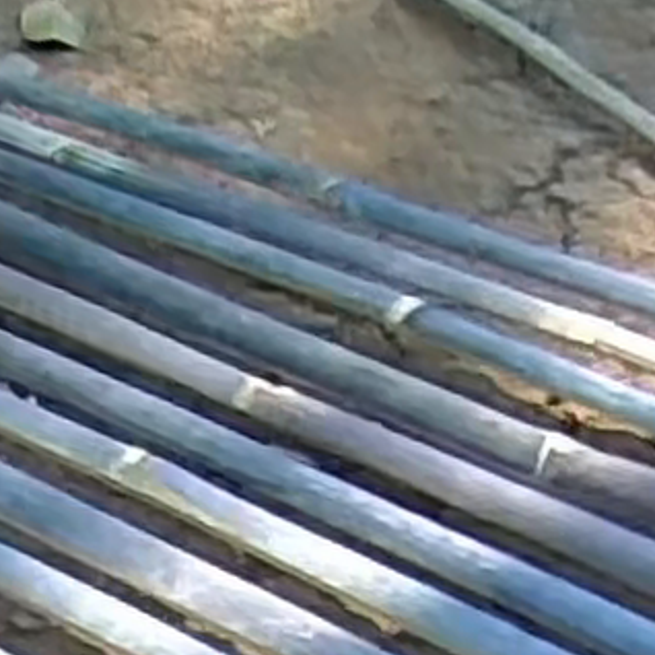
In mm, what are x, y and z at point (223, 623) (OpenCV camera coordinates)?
(-48, 138, 721)

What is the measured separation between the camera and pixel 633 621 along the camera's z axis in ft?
2.405

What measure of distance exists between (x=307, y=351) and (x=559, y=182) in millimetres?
308

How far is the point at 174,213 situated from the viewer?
106.4 cm

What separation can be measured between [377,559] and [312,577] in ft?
0.111

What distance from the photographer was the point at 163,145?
1.163 metres

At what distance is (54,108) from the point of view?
4.032 feet

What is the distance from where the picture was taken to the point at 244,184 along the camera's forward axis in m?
1.102

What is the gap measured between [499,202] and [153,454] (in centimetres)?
39.9

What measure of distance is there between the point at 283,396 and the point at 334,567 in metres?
0.154

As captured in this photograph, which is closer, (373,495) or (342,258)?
(373,495)

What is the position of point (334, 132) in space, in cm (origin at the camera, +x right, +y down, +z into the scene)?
(0.5, -15.2, 124.2)

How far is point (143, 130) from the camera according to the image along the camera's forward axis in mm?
1192

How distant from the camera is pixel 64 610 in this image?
0.725 metres

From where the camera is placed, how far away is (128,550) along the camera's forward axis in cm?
77.1

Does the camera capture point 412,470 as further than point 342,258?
No

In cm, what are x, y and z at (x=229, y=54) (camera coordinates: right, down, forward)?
(-8.3, -22.9, 133.9)

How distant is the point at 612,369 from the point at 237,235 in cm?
27.1

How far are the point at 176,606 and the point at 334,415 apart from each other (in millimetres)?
175

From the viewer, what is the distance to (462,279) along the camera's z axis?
0.975m
